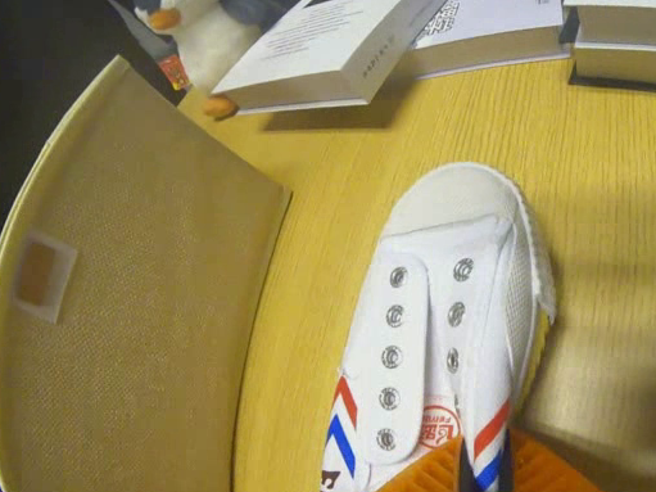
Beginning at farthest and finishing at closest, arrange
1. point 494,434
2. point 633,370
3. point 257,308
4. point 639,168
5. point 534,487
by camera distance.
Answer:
point 257,308
point 639,168
point 633,370
point 494,434
point 534,487

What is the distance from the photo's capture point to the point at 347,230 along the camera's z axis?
267mm

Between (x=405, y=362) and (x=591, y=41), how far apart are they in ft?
0.68

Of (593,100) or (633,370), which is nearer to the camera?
(633,370)

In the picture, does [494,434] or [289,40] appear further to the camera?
[289,40]

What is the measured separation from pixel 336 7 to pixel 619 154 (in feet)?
0.88

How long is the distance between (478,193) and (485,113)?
121 millimetres

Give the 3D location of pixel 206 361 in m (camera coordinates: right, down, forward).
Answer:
(-0.082, 0.079, 0.252)

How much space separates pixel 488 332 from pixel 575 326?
0.226 ft

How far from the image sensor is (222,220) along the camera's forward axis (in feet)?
0.88

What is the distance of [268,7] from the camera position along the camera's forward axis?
1.235 feet

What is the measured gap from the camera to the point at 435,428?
0.13 meters

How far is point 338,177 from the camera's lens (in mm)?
295

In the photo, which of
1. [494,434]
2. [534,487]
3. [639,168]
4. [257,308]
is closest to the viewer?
[534,487]

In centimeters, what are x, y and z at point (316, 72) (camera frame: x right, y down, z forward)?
(-1.6, -12.5, 25.2)

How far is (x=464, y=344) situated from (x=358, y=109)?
0.25 metres

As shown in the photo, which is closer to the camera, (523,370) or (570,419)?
(523,370)

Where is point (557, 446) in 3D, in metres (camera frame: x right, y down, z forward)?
(0.089, 0.099, 0.139)

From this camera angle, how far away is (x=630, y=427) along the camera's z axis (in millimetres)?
123

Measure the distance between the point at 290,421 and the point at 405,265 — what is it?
14.5cm

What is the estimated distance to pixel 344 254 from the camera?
26.0cm

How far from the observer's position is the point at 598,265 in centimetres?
16.1

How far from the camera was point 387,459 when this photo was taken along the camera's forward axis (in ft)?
0.42
